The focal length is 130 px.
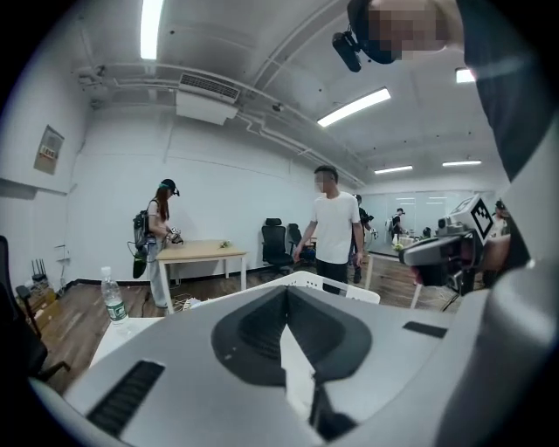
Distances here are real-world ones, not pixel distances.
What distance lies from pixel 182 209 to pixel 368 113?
436.0 centimetres

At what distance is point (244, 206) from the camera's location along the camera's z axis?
8.308 ft

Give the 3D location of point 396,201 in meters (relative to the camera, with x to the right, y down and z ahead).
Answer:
(4.257, -0.801, 4.040)

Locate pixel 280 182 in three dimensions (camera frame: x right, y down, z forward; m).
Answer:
(-0.045, -0.958, 3.038)

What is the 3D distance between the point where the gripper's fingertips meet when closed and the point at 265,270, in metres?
2.943

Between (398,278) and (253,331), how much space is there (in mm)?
3513

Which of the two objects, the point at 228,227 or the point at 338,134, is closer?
the point at 228,227

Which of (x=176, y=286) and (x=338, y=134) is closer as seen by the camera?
(x=176, y=286)

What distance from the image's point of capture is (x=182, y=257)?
1.105 meters

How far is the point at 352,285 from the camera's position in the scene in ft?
7.233

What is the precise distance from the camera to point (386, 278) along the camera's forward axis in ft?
7.513

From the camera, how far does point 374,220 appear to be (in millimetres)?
4679

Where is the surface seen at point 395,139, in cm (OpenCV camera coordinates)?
(341.1, -253.4, 287.5)

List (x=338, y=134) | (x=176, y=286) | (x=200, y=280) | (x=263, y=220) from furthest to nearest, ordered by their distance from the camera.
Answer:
(x=338, y=134)
(x=263, y=220)
(x=200, y=280)
(x=176, y=286)

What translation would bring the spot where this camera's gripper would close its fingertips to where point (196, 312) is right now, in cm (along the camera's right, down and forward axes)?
(-5.6, -0.3, -5.3)

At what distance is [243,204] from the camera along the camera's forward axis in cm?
251.8

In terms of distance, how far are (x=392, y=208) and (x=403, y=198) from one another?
22.10 inches

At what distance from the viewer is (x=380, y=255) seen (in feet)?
5.102

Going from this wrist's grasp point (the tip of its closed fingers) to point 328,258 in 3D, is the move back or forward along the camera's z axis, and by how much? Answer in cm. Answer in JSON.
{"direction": "forward", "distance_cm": 113.4}

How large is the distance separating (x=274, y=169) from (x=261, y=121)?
1.108 metres

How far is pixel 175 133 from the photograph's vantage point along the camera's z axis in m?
1.651

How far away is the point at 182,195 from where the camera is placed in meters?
1.847

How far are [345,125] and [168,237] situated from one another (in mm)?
4377

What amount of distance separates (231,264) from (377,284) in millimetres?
2862

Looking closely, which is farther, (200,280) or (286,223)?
(286,223)

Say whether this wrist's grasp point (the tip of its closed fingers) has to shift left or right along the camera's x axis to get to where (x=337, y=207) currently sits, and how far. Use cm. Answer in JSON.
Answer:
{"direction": "right", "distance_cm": 50.0}

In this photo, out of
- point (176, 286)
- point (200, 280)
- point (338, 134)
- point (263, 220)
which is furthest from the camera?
point (338, 134)
